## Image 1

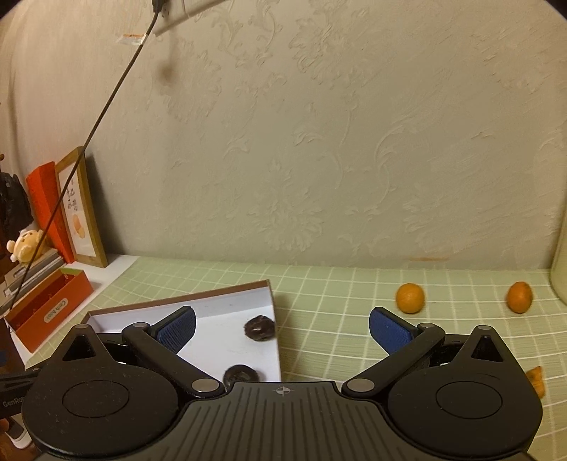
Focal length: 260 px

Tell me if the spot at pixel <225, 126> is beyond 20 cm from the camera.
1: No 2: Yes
2
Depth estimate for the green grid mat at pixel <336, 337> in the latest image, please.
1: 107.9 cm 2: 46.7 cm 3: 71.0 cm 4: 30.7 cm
4
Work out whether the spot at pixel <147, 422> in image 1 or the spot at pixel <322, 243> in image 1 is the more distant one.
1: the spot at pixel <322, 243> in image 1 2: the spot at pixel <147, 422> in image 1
1
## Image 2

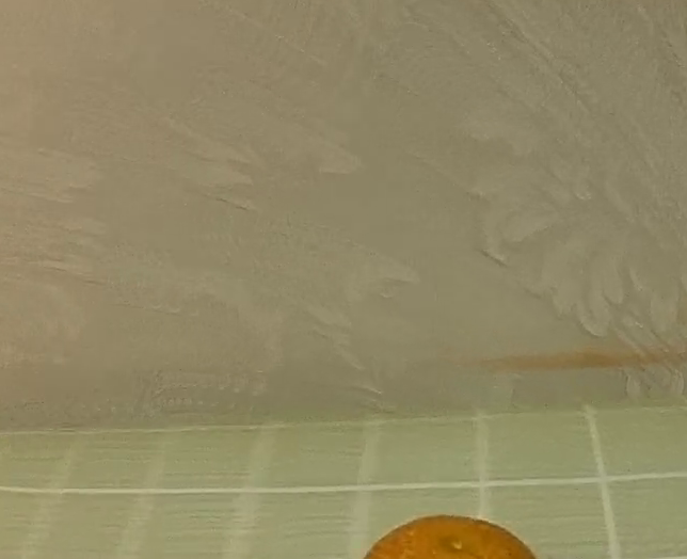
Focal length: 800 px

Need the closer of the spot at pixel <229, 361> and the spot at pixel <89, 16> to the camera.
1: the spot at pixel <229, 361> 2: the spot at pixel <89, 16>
2
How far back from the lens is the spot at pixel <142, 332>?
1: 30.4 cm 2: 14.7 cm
1
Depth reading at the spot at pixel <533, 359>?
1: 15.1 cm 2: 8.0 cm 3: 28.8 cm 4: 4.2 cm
3
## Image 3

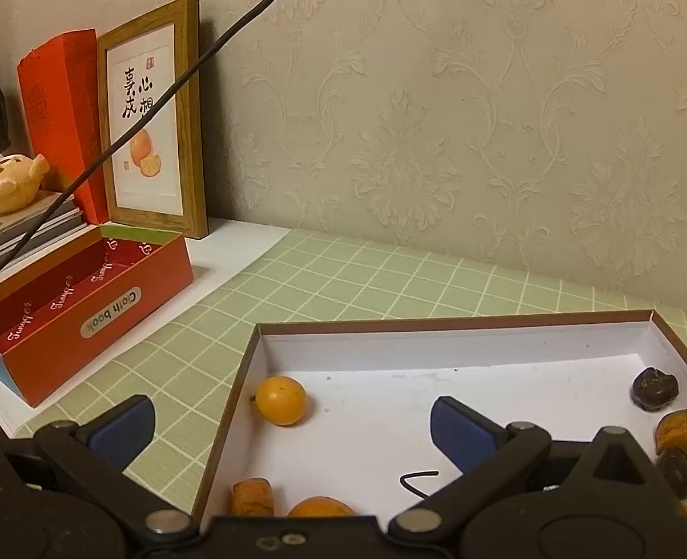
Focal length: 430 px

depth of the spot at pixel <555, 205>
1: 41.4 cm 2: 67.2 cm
1
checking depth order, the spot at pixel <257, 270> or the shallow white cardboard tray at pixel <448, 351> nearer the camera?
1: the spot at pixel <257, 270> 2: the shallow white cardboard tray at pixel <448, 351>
2
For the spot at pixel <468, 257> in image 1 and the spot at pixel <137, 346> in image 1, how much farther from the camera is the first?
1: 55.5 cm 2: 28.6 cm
2
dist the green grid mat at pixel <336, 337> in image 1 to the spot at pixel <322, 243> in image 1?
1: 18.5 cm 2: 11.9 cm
1
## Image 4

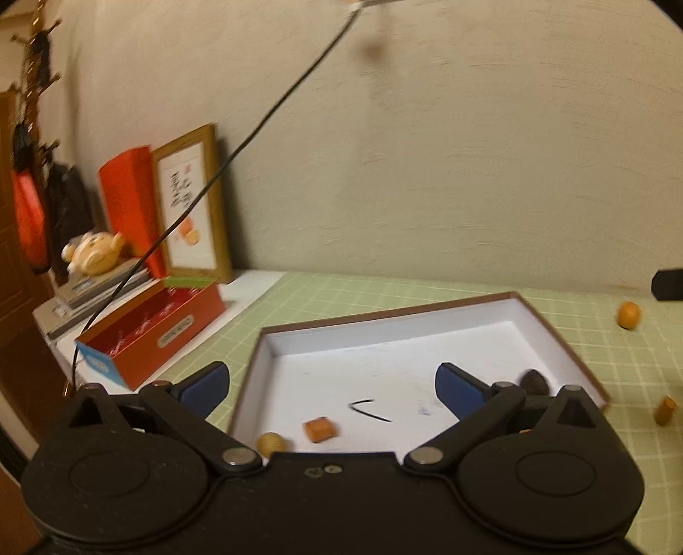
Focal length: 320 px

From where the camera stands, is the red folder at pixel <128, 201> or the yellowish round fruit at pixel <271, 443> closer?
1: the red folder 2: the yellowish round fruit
2
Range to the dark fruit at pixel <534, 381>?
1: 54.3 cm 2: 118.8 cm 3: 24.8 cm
3
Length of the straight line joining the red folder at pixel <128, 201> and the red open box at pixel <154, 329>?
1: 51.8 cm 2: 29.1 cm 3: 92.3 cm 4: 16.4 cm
1
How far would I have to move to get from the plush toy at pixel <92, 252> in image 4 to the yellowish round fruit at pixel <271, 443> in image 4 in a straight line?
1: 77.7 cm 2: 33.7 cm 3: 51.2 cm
1
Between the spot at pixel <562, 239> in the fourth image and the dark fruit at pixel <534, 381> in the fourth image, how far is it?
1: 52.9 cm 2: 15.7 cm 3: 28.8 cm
3
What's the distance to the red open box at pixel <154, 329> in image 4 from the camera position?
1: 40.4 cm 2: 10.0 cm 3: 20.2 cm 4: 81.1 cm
1
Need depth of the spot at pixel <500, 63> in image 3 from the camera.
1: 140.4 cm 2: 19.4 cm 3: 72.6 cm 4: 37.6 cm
4
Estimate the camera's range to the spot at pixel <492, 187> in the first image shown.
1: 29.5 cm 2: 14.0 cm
1
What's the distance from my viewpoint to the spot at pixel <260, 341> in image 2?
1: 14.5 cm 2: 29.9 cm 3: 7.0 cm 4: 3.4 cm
2
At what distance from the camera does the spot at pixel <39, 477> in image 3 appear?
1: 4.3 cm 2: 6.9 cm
2
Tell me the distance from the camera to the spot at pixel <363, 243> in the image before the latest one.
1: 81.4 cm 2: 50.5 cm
2
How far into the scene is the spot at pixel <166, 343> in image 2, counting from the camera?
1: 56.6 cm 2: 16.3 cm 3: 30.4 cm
3
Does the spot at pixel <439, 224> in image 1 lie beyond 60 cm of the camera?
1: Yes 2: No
2
